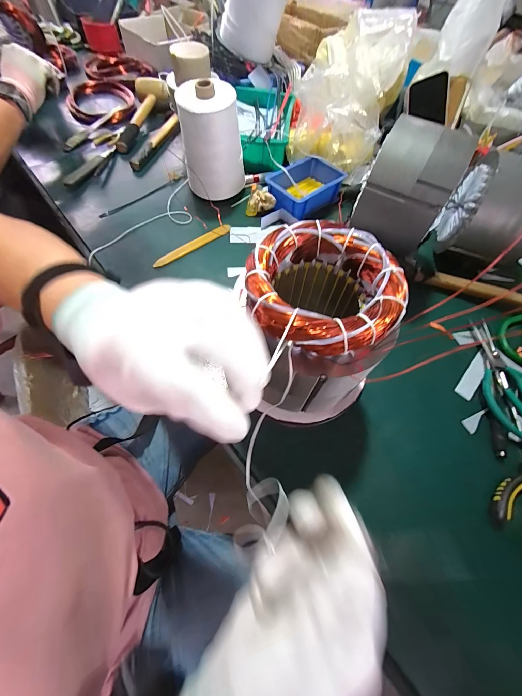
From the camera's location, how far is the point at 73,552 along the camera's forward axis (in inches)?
8.85

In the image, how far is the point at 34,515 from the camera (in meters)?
0.203

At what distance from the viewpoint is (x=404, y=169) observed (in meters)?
0.341

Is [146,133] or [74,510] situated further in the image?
[146,133]

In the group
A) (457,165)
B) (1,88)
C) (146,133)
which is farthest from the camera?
(146,133)

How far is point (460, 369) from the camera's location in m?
0.404

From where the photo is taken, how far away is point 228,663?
6.45 inches

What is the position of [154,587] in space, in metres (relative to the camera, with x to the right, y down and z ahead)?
(-0.151, 0.341, 0.386)

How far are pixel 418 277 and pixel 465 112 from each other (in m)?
0.418

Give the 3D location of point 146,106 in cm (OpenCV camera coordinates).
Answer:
(-29.8, -62.9, 70.7)

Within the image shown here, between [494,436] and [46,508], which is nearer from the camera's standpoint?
[46,508]

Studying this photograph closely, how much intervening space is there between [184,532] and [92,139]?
904 mm

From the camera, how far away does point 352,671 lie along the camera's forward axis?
0.455 ft

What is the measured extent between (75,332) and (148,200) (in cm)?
47.5

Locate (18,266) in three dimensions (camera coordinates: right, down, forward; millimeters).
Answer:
(-219, -73, 245)

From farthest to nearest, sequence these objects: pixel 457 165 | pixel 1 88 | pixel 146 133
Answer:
pixel 146 133, pixel 1 88, pixel 457 165

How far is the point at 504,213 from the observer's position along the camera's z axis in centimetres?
40.3

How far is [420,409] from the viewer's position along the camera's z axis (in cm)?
37.0

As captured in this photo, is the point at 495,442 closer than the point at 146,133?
Yes

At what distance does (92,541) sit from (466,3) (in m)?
1.020

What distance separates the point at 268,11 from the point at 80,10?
0.851m

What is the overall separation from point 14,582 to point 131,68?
3.931ft

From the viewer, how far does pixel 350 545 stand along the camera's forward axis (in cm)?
14.4
